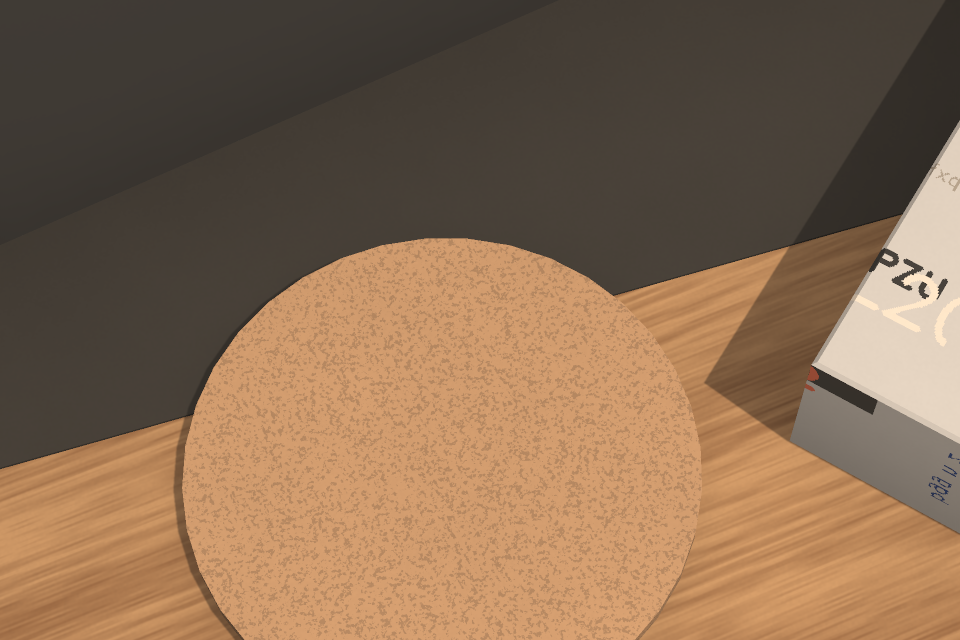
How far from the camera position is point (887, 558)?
1.413ft

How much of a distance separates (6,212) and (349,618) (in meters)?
0.113

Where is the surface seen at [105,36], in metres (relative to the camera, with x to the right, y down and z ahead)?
(-0.072, -0.055, 0.420)

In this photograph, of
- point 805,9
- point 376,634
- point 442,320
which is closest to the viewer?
point 376,634

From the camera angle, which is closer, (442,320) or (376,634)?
(376,634)

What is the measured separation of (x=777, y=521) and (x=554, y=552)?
46 mm

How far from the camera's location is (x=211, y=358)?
1.482 feet

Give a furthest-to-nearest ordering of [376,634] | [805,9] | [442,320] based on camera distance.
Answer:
[805,9], [442,320], [376,634]

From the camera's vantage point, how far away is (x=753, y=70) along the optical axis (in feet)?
1.573

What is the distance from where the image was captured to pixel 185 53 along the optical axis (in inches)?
17.22

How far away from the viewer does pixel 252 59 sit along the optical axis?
451mm

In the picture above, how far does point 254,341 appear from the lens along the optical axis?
0.449 meters

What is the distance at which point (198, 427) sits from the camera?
17.34 inches

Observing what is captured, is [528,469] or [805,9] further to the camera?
[805,9]

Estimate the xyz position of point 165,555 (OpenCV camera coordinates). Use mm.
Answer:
(-62, 47, 434)

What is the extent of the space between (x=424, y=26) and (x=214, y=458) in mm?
106

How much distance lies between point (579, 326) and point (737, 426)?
3.8 centimetres

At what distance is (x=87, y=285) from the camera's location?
18.09 inches

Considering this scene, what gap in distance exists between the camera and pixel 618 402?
17.37 inches

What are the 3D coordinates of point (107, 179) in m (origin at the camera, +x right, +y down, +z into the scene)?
(-0.079, -0.030, 0.462)

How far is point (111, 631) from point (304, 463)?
50mm

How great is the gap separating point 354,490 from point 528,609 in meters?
0.042

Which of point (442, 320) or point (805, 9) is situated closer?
point (442, 320)
